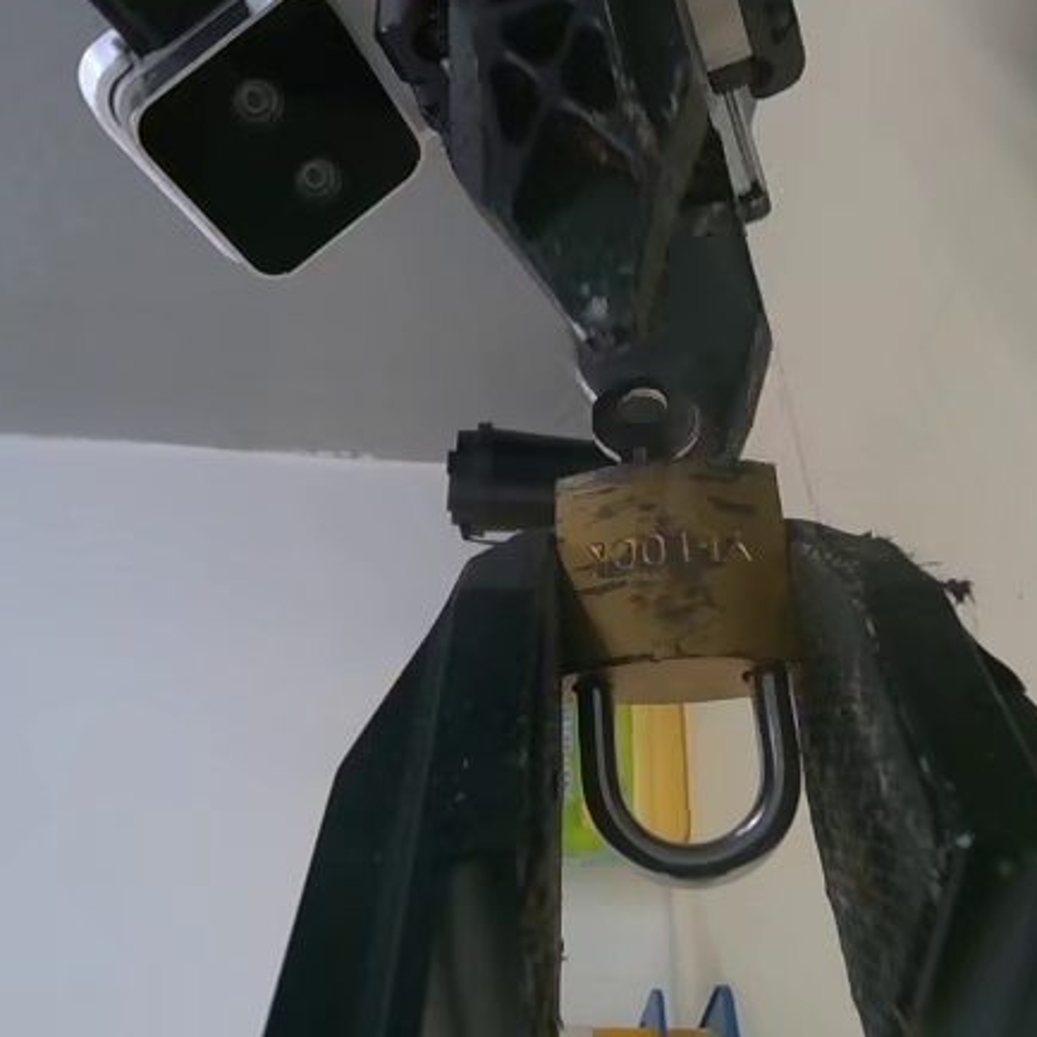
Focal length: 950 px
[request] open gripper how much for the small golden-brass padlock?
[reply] 2.1 centimeters
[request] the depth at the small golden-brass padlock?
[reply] 9.1 centimeters
